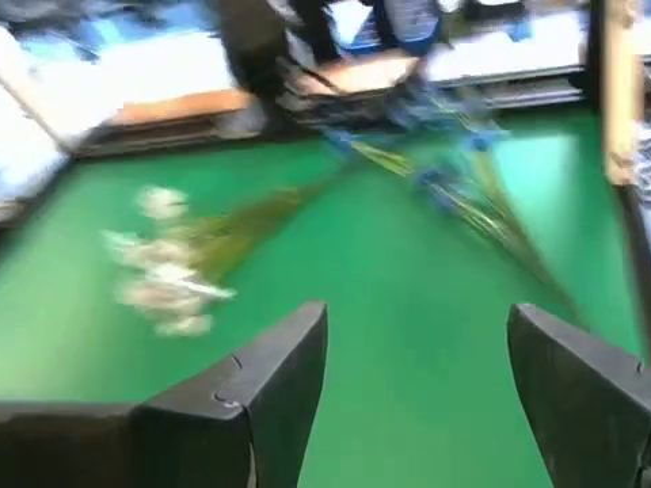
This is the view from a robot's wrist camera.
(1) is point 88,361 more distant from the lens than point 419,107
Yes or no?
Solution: No.
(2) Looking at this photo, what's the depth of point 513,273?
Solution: Roughly 30.8 centimetres.
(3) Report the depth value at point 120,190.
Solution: Roughly 54.9 centimetres.
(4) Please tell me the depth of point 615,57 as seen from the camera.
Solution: Roughly 33.9 centimetres.
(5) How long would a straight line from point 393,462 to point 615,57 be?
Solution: Roughly 35.6 centimetres.
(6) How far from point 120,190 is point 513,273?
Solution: Roughly 45.9 centimetres.
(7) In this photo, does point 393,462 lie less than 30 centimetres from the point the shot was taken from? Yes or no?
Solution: Yes.
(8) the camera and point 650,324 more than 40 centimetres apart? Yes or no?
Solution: No.
